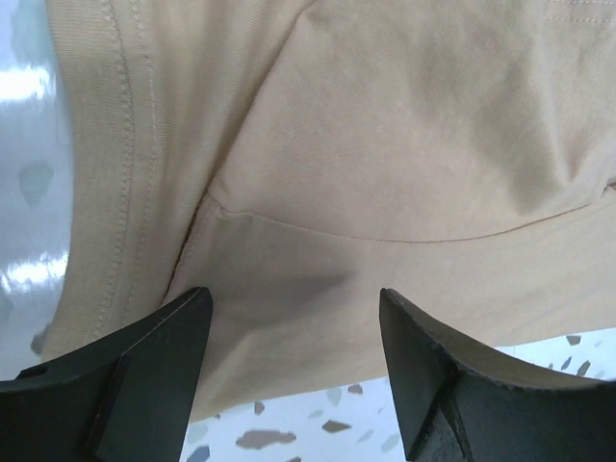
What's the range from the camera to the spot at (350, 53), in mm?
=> 141 millimeters
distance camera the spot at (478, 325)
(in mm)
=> 217 millimeters
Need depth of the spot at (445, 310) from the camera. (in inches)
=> 8 inches
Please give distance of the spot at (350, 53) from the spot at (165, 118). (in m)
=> 0.07 meters
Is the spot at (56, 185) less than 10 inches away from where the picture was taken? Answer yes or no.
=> yes
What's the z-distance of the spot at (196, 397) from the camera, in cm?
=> 16 centimeters
